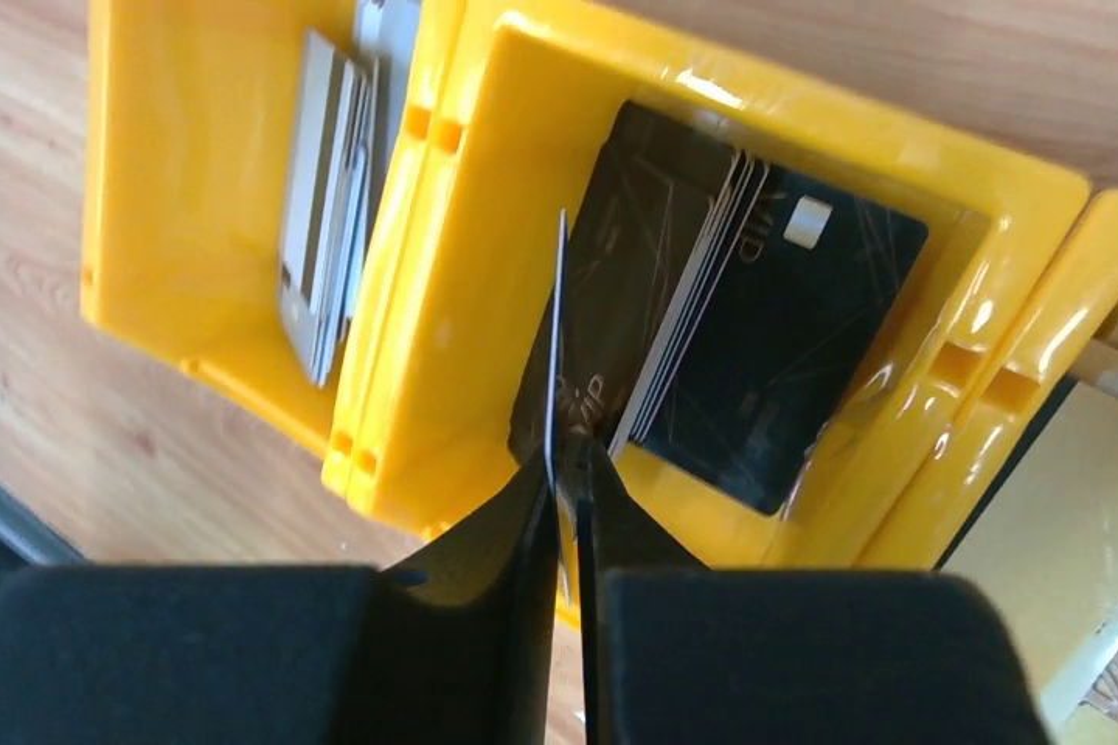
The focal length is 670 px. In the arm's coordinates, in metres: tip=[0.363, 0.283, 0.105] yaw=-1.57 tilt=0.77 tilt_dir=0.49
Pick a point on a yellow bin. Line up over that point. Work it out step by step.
Yellow bin: at (878, 146)
Where the gripper would land: (645, 409)
Offset right in the picture ≈ 0.059 m
Offset up in the picture ≈ 0.063 m
Picture right, in the arm's axes = (cos(yaw), sin(yaw)) = (cos(-1.57), sin(-1.57)) = (0.001, -1.000)
Picture up, in the arm's axes = (-sin(yaw), cos(yaw)) = (1.000, 0.001)
Move = offset right · picture right + offset up · picture up = 0.059 · (0.001, -1.000) + 0.063 · (1.000, 0.001) = (0.063, -0.059) m
New position = tip + move = (0.363, 0.283) + (0.063, -0.059) = (0.426, 0.224) m
Distance to move = √(0.063² + (-0.059)²) = 0.086 m
Already lined up (within 0.02 m)? 0.086 ≥ 0.02, so no
